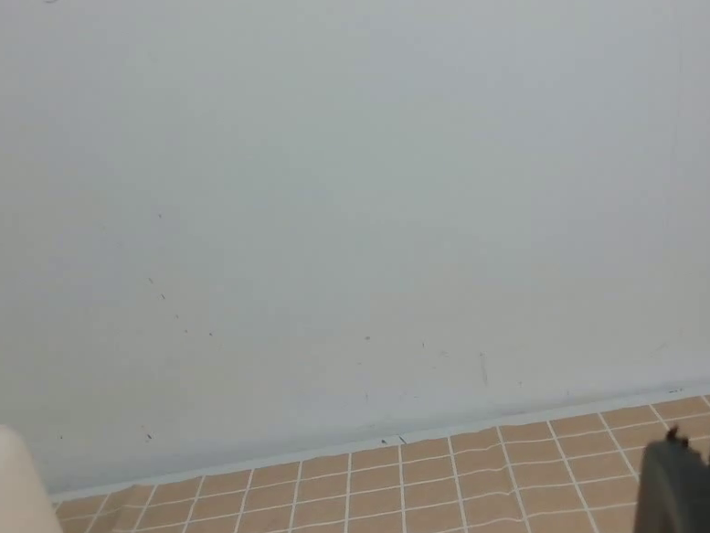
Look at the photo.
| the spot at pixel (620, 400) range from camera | 79.8 cm |
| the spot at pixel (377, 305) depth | 77.7 cm |
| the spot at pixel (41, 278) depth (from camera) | 77.1 cm |
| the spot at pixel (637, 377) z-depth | 79.8 cm |
